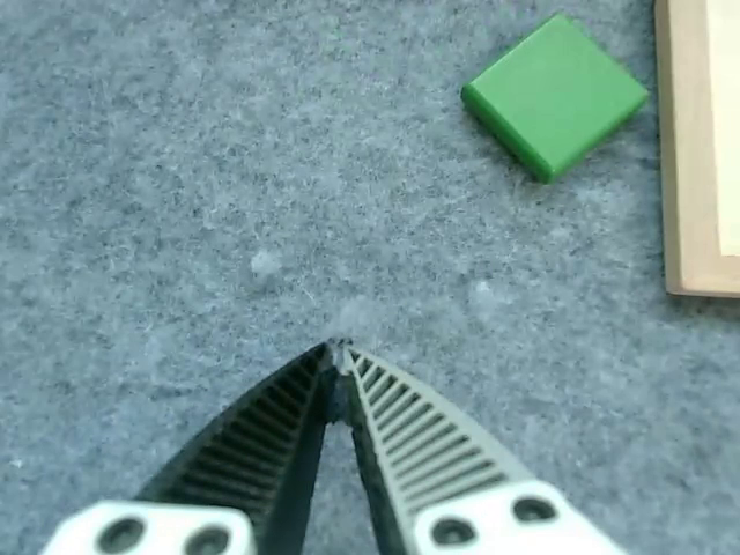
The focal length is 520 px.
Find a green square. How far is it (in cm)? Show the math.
Position in the image: (555, 95)
Edge pixels: (502, 145), (599, 49)
Size in the image = √((599 - 502)² + (145 - 49)²) = 136 px
True size ≈ 3.6 cm
Depth = focal length × true size / size in the image = 520 × 3.6 / 136 = 13.8 cm
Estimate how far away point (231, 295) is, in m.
0.147
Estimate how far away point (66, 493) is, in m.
0.142
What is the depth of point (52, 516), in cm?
14.1
